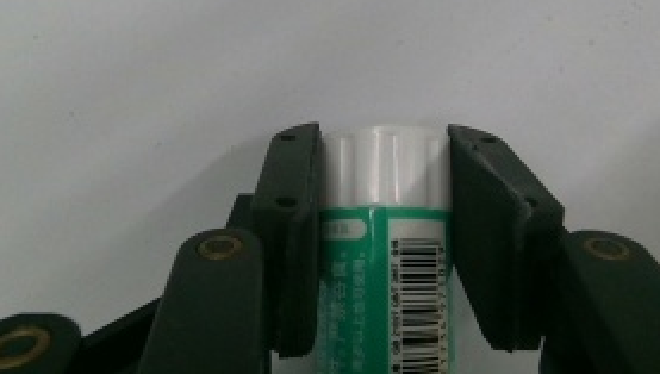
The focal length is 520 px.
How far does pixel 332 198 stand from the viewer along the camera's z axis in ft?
0.279

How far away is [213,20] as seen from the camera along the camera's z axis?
119mm

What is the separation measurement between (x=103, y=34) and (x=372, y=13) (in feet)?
0.204

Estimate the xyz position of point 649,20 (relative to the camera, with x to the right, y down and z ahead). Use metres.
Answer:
(0.078, -0.041, 0.121)

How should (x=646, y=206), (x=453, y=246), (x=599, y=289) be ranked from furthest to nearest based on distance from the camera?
(x=646, y=206)
(x=453, y=246)
(x=599, y=289)

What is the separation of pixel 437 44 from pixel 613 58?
4.3cm

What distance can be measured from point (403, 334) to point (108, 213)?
0.233 feet

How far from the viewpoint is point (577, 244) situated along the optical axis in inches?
2.83

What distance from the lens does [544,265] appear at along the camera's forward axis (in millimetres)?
73

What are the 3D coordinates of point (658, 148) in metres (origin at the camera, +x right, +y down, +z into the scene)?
(0.076, -0.009, 0.116)

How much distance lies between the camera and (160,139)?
115 millimetres

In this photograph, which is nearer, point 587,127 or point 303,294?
point 303,294

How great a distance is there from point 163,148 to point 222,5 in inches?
1.42

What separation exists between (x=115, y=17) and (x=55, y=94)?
0.022 m

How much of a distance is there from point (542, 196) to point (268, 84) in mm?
67

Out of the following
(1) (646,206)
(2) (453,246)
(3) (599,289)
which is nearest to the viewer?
(3) (599,289)

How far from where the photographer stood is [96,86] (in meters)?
0.117

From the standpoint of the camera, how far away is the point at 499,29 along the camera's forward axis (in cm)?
12.0

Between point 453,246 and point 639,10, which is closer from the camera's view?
point 453,246

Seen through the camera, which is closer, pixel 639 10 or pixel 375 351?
pixel 375 351

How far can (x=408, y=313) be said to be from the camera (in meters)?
0.076

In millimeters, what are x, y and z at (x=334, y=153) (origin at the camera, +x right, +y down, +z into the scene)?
(1, -6, 87)

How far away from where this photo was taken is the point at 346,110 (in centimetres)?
11.7
